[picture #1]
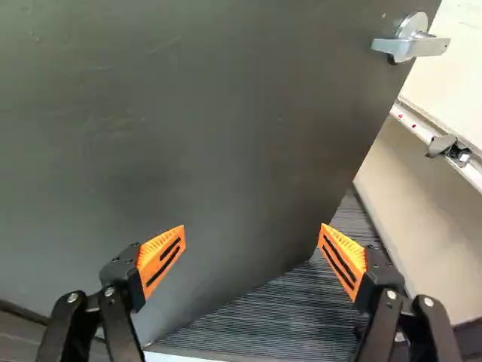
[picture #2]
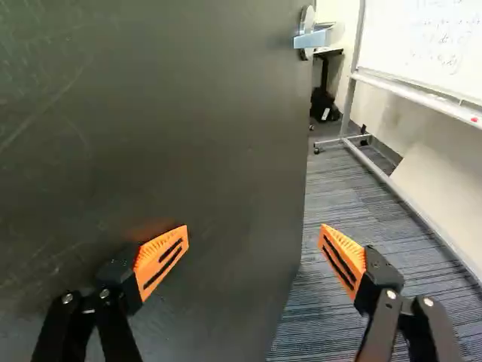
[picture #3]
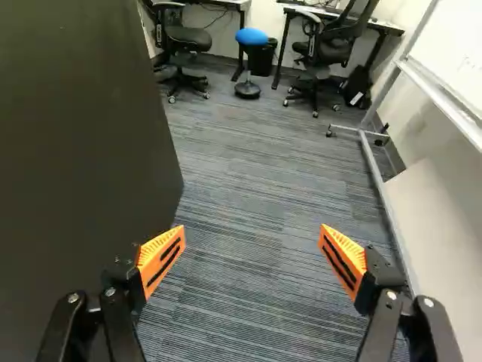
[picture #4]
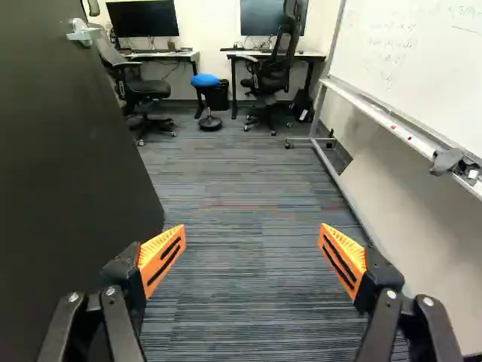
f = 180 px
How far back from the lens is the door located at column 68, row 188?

approximately 456 mm

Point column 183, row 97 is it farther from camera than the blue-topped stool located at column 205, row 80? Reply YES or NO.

YES

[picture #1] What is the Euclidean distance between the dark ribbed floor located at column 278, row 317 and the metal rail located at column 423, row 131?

approximately 1056 mm

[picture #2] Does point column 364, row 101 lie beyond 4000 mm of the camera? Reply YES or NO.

NO

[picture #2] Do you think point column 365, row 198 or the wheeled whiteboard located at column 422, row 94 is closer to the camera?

the wheeled whiteboard located at column 422, row 94

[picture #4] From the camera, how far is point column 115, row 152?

approximately 689 mm

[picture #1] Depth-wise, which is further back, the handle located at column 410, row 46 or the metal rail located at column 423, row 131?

the metal rail

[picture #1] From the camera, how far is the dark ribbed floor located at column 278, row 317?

approximately 846 mm

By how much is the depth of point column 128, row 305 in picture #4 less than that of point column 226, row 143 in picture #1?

223 mm

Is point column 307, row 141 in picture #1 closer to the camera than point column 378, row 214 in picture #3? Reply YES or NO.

YES

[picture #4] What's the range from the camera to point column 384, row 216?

approximately 1070 mm

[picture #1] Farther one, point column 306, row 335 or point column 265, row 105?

point column 306, row 335

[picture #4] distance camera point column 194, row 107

approximately 3038 mm

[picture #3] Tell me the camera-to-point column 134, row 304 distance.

approximately 112 mm

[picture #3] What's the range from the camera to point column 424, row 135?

approximately 1276 mm

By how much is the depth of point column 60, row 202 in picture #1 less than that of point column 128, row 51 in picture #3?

239 mm

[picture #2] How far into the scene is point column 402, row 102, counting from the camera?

approximately 1353 mm

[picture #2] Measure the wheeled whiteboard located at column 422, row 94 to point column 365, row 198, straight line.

approximately 688 mm

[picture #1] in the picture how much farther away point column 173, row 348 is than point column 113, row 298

approximately 665 mm

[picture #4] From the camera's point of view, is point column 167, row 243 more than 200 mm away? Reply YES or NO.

NO

